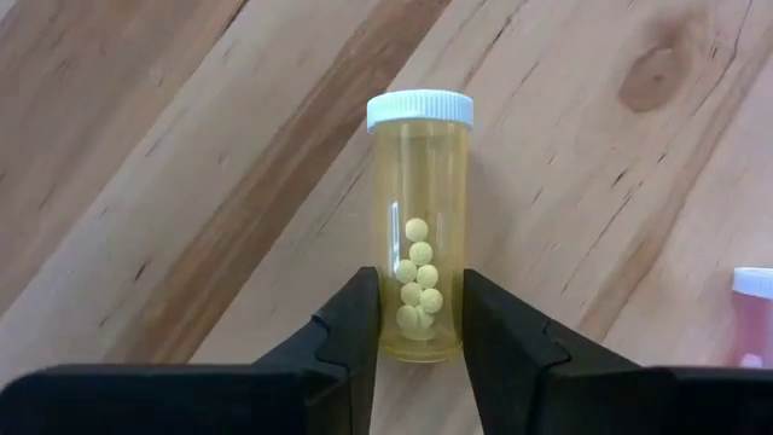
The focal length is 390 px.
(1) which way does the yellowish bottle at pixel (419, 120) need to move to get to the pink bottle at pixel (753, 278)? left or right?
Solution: right
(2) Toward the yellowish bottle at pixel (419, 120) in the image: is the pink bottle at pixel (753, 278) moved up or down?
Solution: up
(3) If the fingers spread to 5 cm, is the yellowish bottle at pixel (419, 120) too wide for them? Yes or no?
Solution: no
